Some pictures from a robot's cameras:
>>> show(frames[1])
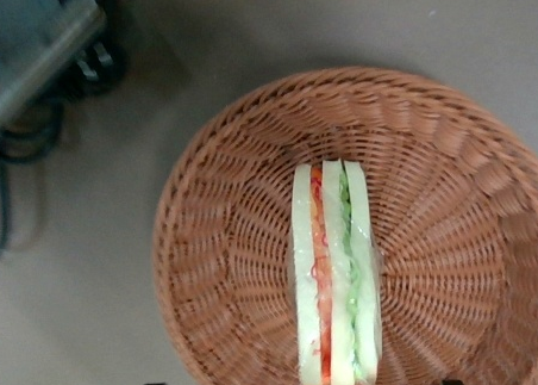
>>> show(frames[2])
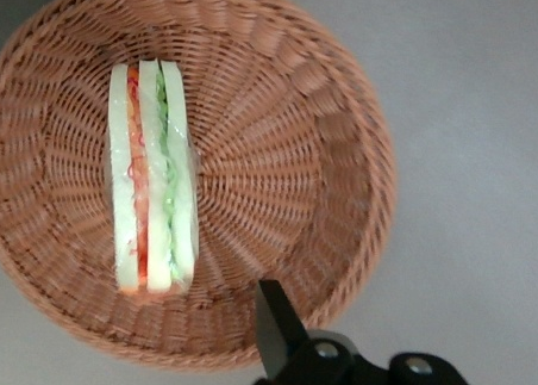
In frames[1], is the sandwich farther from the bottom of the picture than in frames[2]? No.
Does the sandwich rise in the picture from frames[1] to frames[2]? Yes.
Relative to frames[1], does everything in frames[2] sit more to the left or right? Left.
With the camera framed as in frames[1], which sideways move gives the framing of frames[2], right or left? Right.
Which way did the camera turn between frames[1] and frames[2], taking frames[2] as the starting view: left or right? Left.
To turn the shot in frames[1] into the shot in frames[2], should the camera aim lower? Yes.
